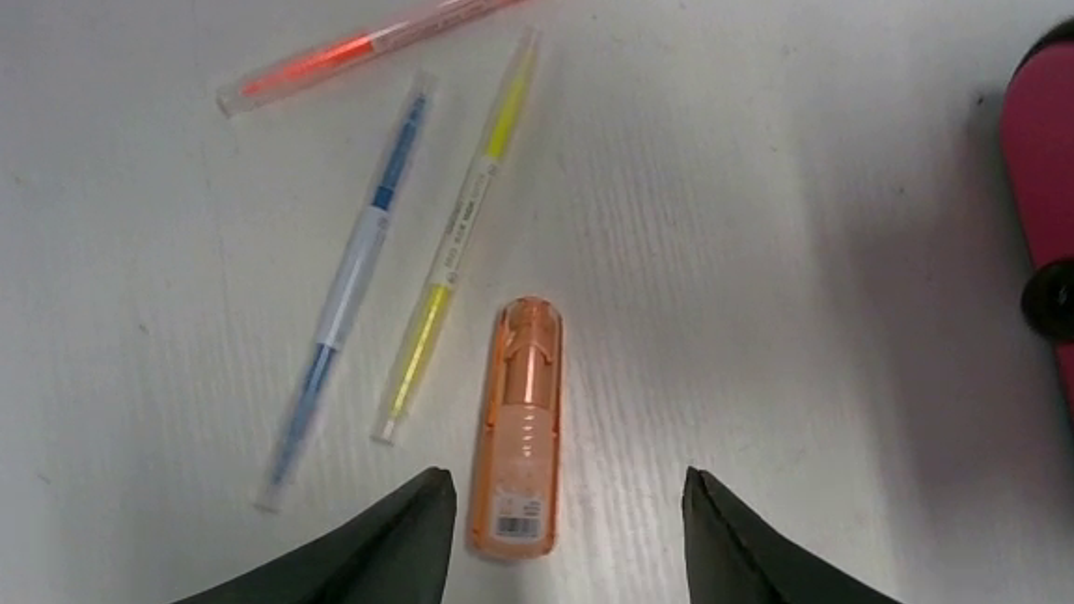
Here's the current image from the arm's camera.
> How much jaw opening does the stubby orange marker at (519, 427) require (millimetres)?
Close to 27 millimetres.
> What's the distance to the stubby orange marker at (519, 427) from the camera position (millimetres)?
I'd say 234 millimetres.
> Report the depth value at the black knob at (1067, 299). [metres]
I'd say 0.246 metres.
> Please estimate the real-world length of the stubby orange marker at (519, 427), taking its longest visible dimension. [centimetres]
That's around 8.6 centimetres.
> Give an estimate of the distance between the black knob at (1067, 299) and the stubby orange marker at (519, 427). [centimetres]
Looks like 19.0 centimetres.
